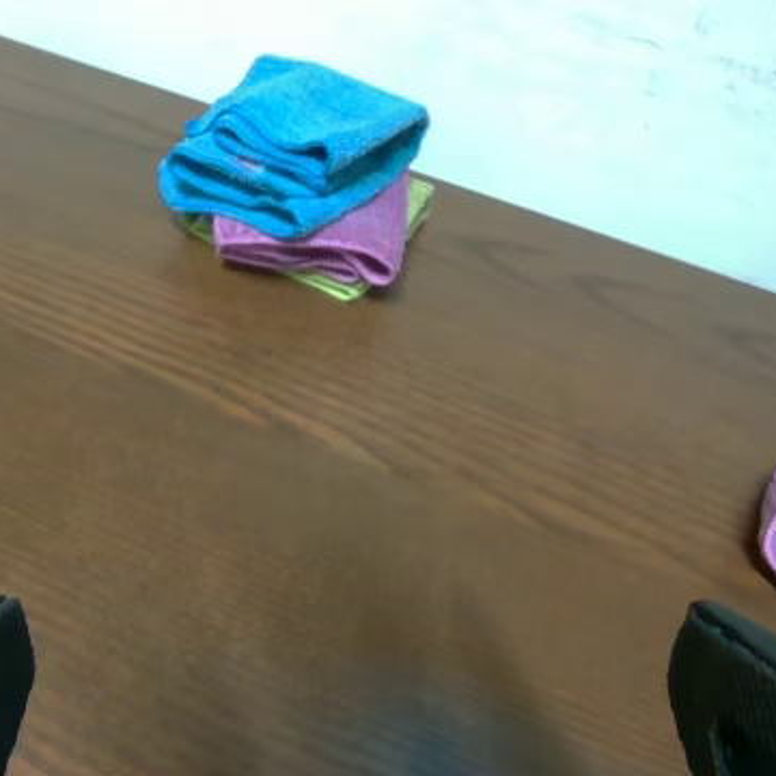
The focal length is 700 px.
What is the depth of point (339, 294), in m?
0.425
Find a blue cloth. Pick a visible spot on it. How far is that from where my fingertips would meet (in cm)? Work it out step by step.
Where the fingertips would meet: at (338, 637), depth ~ 9.5 cm
Blue cloth: at (305, 141), depth ~ 38.3 cm
Ahead = object depth - fingertip depth = 38.3 - 9.5 = 28.8 cm
Right of the fingertips ~ -2.1 cm
Down from the fingertips ~ -17.0 cm
Total distance = sqrt(ahead**2 + right**2 + down**2) = sqrt(28.8**2 + (-2.1)**2 + (-17.0)**2) = 33.5 cm
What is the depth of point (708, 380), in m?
0.448
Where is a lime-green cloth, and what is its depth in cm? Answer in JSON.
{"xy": [195, 223], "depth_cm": 43.1}
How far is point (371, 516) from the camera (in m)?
0.305
